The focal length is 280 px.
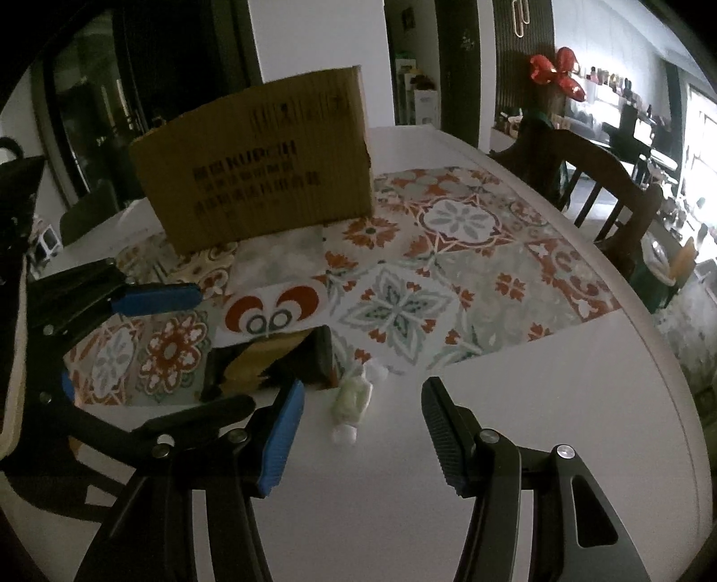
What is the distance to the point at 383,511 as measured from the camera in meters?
0.106

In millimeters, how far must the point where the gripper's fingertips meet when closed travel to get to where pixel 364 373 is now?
23

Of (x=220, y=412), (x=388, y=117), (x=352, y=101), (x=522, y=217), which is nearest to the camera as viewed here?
(x=220, y=412)

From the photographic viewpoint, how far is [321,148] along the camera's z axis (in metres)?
0.202

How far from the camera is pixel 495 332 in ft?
0.539

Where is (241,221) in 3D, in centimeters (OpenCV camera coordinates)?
(-12.1, -8.6, 24.8)

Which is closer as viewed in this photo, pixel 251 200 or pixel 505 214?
pixel 251 200

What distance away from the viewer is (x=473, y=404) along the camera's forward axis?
137mm

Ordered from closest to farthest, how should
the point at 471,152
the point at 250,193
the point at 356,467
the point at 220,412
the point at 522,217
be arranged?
the point at 220,412 → the point at 356,467 → the point at 250,193 → the point at 522,217 → the point at 471,152

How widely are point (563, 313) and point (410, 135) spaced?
46.2 centimetres

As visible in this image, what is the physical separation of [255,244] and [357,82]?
18.0 centimetres

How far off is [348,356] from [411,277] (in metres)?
0.079

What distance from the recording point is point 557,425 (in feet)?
0.388

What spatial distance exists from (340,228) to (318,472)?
0.209 meters

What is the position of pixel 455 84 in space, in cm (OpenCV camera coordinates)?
(98.6, -238.4, 209.2)

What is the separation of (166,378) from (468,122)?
9.965 ft

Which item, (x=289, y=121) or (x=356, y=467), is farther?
(x=289, y=121)

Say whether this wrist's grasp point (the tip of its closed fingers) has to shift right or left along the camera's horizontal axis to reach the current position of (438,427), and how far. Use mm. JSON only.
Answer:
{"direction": "right", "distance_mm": 27}

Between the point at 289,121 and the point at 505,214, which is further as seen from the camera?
the point at 505,214

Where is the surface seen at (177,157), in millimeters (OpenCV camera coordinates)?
(-167, -136, 179)

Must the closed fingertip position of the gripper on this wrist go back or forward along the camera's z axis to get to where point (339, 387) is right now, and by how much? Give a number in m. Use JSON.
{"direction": "forward", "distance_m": 0.023}

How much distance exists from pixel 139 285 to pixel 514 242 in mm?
291

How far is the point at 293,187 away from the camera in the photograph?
0.748ft

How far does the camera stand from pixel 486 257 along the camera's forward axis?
8.34 inches

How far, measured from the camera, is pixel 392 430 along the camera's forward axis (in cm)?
13.3

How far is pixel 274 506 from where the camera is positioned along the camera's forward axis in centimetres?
10.9

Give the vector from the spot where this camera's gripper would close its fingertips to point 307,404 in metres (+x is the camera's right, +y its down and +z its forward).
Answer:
(-0.032, 0.017, 0.018)
